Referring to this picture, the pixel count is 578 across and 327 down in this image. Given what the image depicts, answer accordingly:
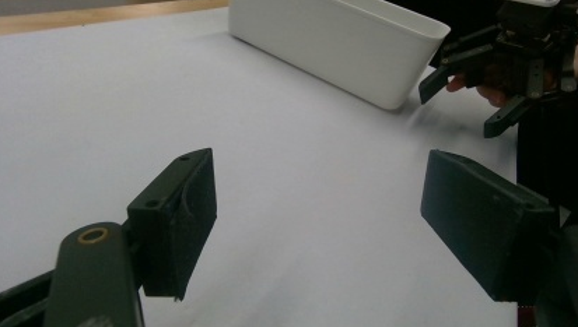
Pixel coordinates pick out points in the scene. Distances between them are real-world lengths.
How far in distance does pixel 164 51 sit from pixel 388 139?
0.896ft

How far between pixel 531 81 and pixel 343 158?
0.187m

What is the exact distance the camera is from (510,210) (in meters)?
0.071

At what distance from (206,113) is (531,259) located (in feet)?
0.843

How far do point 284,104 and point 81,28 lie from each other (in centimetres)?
25.6

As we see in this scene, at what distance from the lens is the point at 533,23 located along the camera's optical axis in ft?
0.918

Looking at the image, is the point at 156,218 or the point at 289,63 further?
the point at 289,63

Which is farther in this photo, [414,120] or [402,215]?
[414,120]

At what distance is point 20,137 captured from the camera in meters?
0.209

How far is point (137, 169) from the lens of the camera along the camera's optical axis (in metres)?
0.212

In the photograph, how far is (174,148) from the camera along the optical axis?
0.236m

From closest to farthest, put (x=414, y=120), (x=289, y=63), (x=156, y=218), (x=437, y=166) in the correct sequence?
(x=156, y=218) < (x=437, y=166) < (x=414, y=120) < (x=289, y=63)

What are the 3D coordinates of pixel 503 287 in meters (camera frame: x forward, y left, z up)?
(0.074, -0.052, -0.030)

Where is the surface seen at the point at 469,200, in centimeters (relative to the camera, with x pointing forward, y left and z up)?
(8.4, -5.0, -1.0)

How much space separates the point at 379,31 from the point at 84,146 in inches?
11.56

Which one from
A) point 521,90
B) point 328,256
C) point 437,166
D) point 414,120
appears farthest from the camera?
point 414,120

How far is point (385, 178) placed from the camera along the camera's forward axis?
268mm

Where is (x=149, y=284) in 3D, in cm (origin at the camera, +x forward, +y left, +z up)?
(7.2, 3.3, -2.9)

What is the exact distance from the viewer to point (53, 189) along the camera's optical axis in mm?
185

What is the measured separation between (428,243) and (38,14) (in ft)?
1.755

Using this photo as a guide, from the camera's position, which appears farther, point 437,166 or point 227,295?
point 227,295

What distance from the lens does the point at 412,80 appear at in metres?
0.337

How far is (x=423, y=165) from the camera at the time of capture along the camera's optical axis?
0.296m
